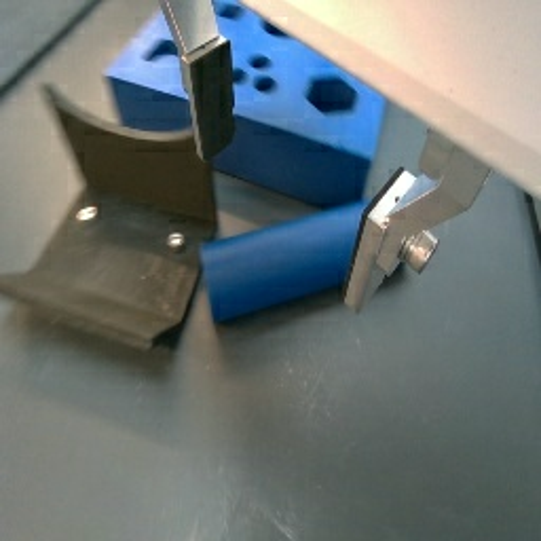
Quick one: depth of the point at (45,419)?
Answer:
19.6 centimetres
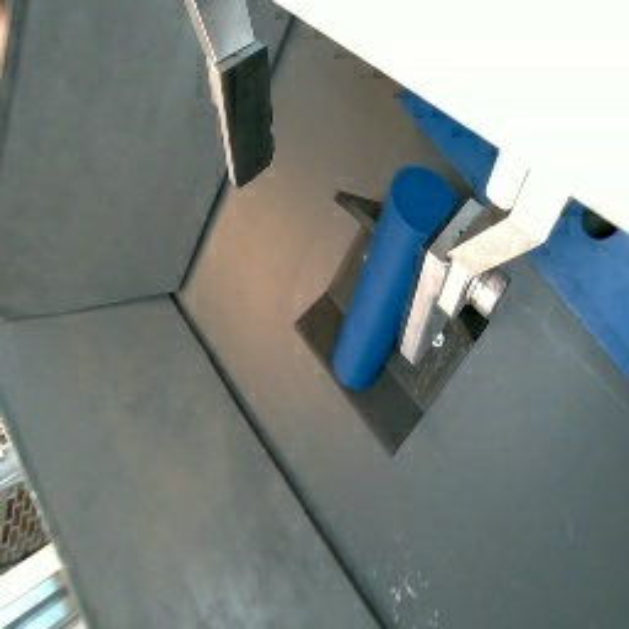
Quick one: depth of the point at (298,42)?
Answer:
36.0 centimetres
